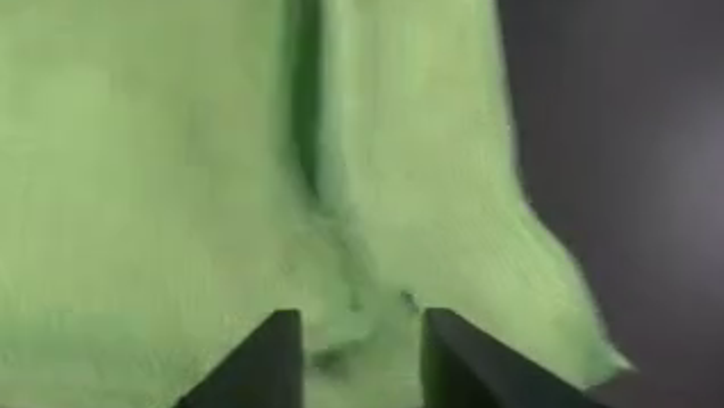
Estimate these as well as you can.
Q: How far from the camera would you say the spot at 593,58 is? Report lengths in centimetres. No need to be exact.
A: 24 centimetres
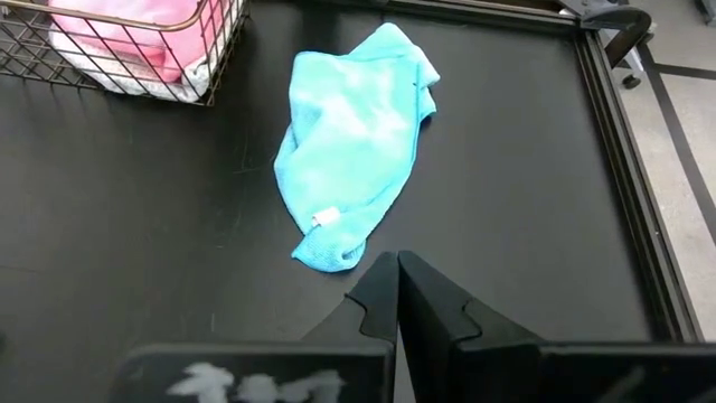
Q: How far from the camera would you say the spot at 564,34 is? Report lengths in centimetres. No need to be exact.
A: 50 centimetres
